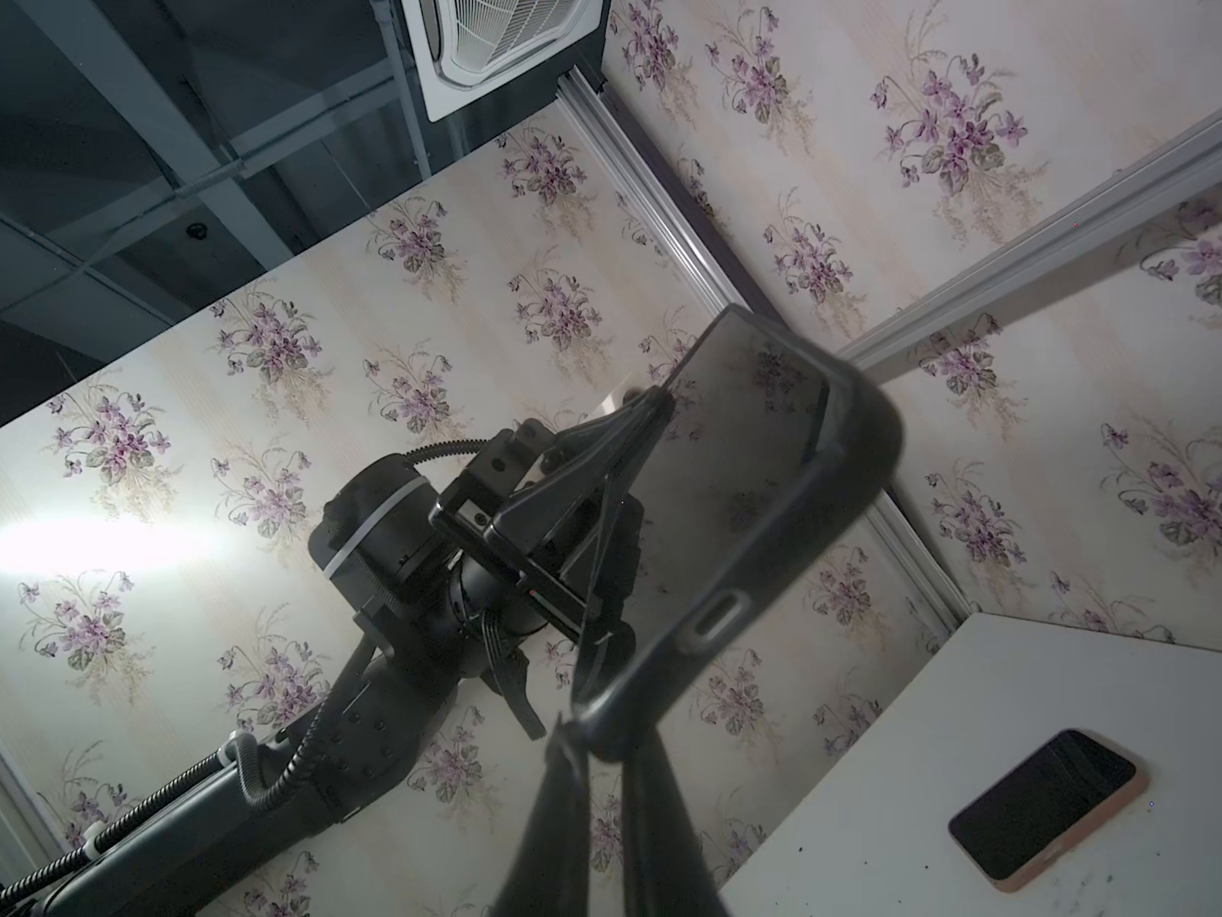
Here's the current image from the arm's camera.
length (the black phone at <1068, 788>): 0.148 m
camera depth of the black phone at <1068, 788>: 0.438 m
